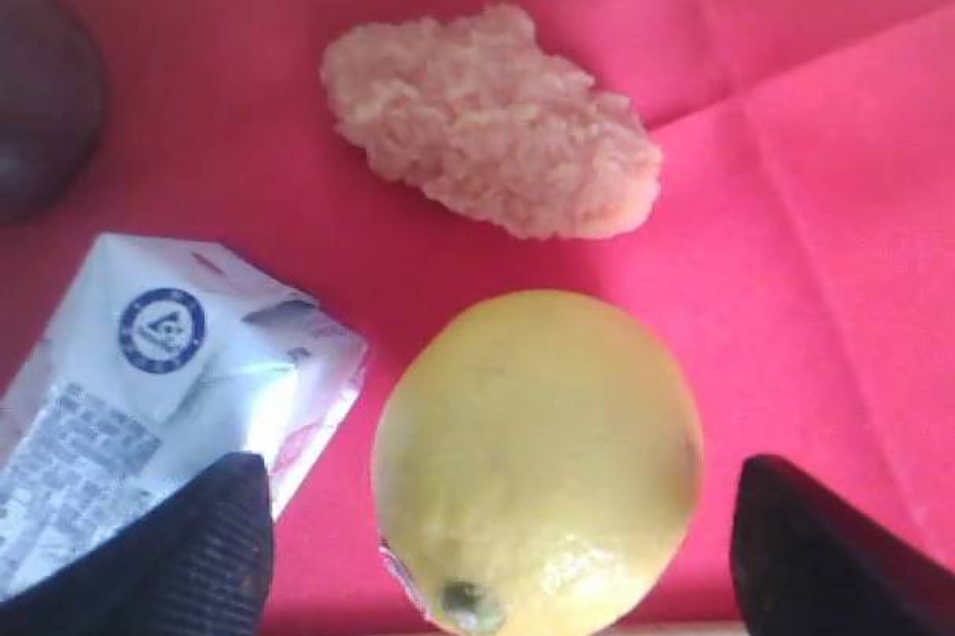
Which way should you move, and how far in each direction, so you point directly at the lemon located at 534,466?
right by 0.3 cm, then up by 1.1 cm
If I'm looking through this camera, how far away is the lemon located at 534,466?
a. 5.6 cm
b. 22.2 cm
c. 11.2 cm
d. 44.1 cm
c
